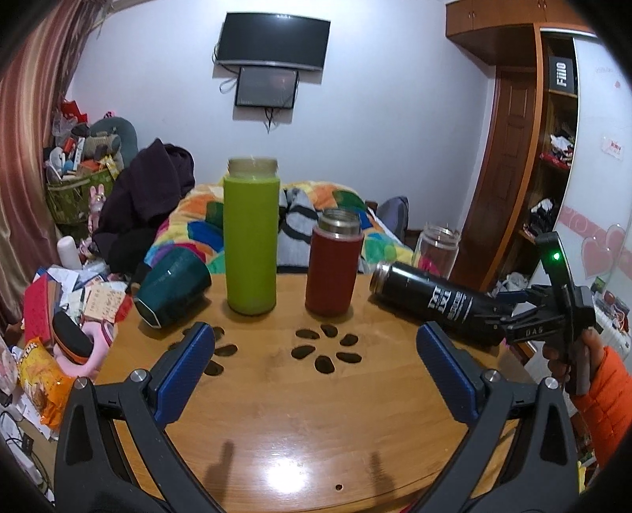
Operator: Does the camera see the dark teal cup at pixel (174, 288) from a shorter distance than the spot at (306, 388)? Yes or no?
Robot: no
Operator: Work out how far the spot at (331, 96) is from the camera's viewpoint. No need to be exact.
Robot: Close to 148 cm.
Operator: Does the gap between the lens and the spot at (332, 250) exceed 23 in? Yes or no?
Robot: no
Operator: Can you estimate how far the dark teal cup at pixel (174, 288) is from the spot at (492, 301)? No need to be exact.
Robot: Roughly 39 cm.
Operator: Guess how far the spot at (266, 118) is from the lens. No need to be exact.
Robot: 147 cm.
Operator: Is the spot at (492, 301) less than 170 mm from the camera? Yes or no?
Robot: no
